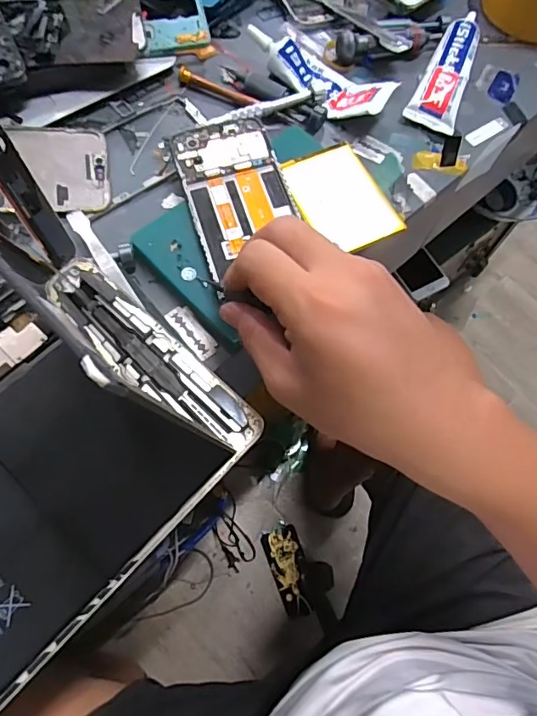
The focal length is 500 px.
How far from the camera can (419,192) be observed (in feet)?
1.328

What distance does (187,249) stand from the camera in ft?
1.138

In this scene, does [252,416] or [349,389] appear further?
[252,416]

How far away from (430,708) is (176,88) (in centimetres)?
50.3

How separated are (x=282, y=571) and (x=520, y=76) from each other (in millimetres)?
841

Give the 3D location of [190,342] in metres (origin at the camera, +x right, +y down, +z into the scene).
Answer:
(-0.053, -0.011, 0.340)

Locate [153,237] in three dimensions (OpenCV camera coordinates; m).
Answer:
(-0.080, -0.084, 0.348)

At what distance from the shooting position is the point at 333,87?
43.2 cm

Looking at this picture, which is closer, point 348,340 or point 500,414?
point 348,340

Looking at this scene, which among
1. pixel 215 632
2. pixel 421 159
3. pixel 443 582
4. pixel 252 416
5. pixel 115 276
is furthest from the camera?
pixel 215 632

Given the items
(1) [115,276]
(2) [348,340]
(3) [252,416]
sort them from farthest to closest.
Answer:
(1) [115,276] > (3) [252,416] > (2) [348,340]

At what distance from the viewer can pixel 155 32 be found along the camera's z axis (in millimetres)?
423

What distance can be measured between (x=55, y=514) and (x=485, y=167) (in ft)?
1.439

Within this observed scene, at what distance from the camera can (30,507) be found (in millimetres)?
272

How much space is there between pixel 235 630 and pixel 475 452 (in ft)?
2.699

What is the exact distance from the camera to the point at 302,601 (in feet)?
3.032

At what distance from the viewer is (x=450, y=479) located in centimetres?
24.1

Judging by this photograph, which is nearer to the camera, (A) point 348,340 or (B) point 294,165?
(A) point 348,340

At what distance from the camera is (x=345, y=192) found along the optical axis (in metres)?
0.370

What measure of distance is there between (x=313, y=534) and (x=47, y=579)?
0.789 meters

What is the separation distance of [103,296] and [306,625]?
80.4 cm

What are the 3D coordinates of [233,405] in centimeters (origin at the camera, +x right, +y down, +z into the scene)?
(-2.1, 2.9, 30.4)

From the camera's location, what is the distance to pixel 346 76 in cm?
44.8
